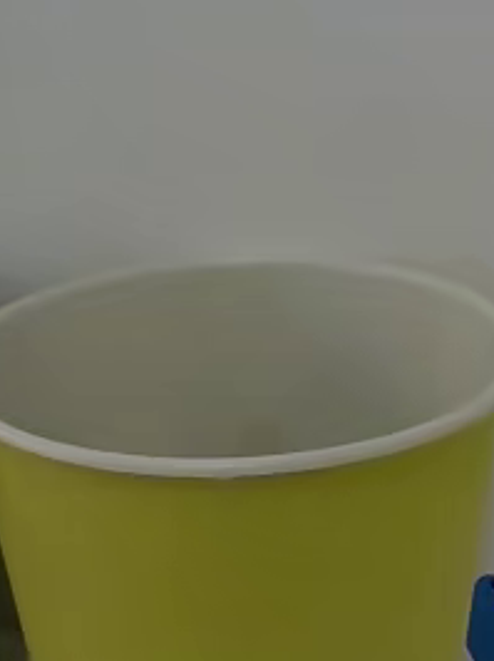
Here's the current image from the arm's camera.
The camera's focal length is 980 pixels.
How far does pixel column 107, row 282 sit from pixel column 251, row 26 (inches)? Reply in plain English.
The distance separating pixel column 251, row 26 and pixel column 107, row 282 is roughly 5.0 inches.

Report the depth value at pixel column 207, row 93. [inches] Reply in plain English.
From where the picture was taken, pixel column 207, row 93 is about 17.1 inches away.

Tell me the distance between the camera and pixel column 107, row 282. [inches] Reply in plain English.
The depth at pixel column 107, row 282 is 17.5 inches.

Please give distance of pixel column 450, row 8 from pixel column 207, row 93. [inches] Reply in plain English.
Pixel column 450, row 8 and pixel column 207, row 93 sit about 4.1 inches from each other.

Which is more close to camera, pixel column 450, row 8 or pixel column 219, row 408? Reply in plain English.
In the comparison between pixel column 450, row 8 and pixel column 219, row 408, the closer to the camera is pixel column 450, row 8.

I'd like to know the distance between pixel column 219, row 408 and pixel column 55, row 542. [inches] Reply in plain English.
In the real scene, pixel column 219, row 408 and pixel column 55, row 542 are separated by 6.9 inches, point to point.

